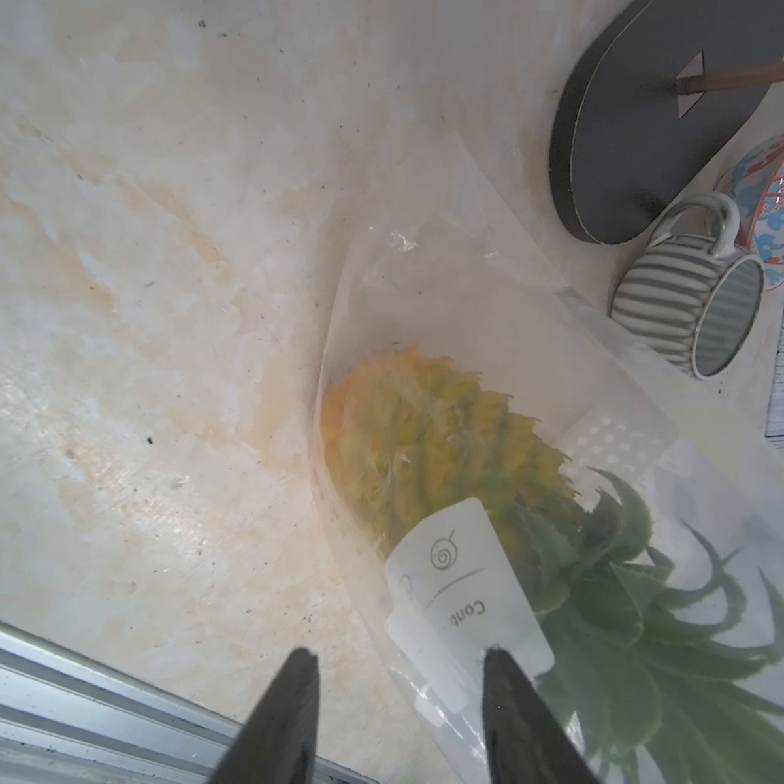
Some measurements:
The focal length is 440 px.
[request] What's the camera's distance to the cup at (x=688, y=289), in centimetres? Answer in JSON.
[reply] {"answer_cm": 30.9}
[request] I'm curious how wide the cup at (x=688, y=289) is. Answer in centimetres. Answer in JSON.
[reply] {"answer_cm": 10.0}
